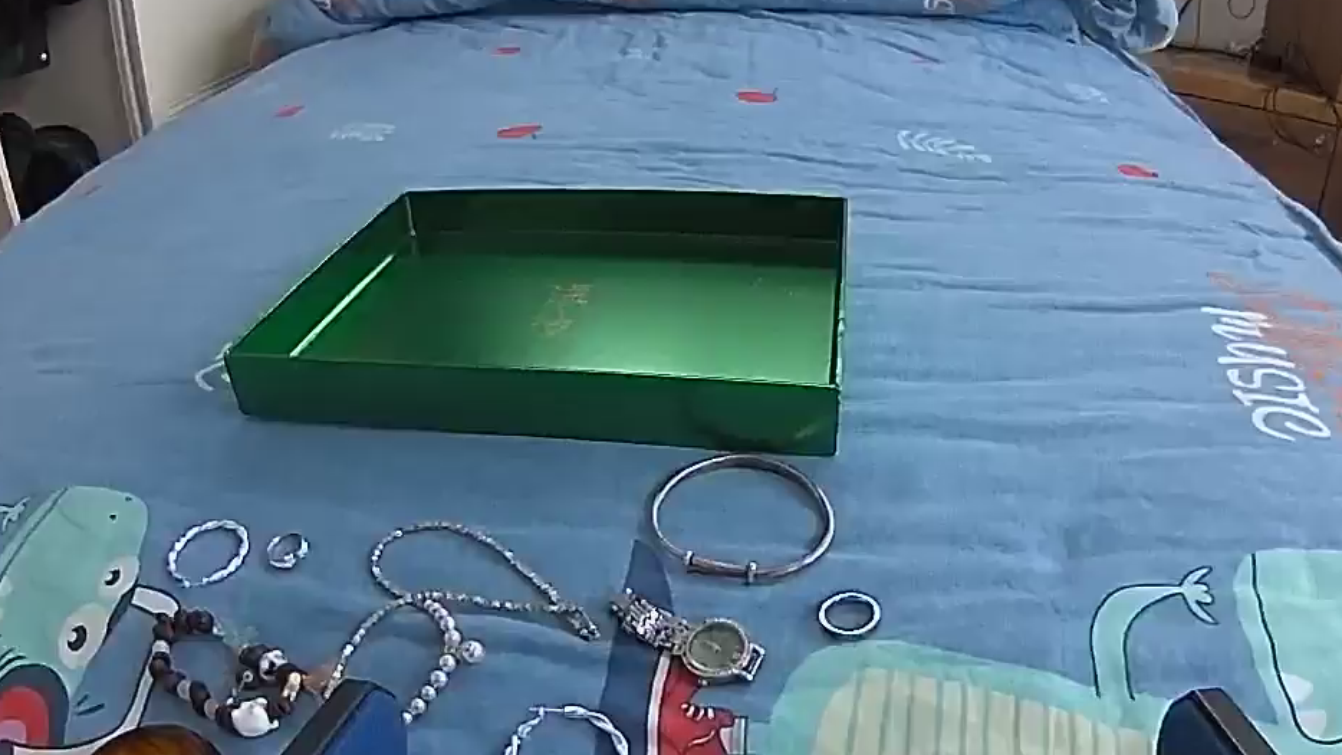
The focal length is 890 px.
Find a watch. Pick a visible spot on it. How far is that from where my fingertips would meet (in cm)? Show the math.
Where the fingertips would meet: at (789, 674), depth ≈ 12.9 cm
Watch: at (717, 653), depth ≈ 28.8 cm
Ahead = object depth − fingertip depth = 28.8 − 12.9 = 15.9 cm
Right of the fingertips ≈ -2.3 cm
Down from the fingertips ≈ 3.8 cm
Straight-line distance = √(ahead² + right² + down²) = √(15.9² + (-2.3)² + 3.8²) = 16.5 cm
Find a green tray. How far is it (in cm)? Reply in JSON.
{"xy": [605, 315], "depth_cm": 46.9}
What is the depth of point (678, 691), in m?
0.279
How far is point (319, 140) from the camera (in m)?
0.783
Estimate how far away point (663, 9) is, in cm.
132.2
